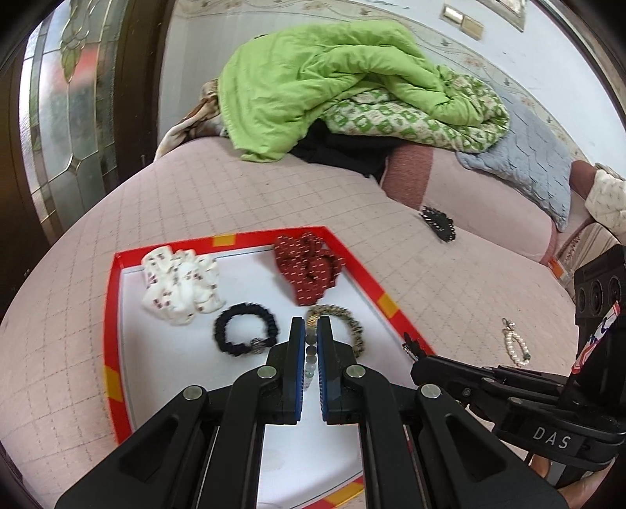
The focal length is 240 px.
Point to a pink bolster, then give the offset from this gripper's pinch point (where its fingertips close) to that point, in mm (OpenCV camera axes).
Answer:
(470, 200), offset (446, -208, 425)

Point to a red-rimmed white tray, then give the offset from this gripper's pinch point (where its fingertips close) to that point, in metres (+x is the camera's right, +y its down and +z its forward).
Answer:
(116, 305), offset (-0.180, 0.006, 0.035)

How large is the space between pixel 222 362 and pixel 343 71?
0.64m

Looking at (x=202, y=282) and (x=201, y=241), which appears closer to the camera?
(x=202, y=282)

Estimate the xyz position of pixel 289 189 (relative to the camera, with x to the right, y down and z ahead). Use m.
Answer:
(-0.041, -0.135, 0.433)

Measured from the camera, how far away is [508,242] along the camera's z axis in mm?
600

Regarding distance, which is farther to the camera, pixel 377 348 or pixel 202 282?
pixel 377 348

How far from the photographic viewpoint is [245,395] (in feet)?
0.21

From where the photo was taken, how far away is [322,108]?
1.702 feet

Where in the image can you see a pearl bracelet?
(517,347)

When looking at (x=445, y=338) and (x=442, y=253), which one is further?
(x=442, y=253)

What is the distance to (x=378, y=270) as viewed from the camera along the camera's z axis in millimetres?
327

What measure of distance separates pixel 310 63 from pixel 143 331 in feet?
2.07

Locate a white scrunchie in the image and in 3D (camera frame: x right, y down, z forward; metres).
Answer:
(178, 288), at (-0.102, 0.020, 0.163)

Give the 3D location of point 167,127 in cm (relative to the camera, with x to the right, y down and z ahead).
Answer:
(-58.0, -53.9, 72.8)

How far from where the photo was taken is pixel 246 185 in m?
0.41

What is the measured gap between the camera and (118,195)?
31.3cm

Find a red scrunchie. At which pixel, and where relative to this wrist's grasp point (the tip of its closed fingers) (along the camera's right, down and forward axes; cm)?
[309, 270], offset (-0.2, -2.6, 10.7)

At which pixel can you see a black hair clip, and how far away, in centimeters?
[438, 223], 47.3 centimeters

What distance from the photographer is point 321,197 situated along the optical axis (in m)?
0.44

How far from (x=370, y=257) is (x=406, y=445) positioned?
12.26 inches

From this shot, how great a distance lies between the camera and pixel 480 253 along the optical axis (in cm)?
48.2

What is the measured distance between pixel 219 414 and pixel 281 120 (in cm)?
53.2
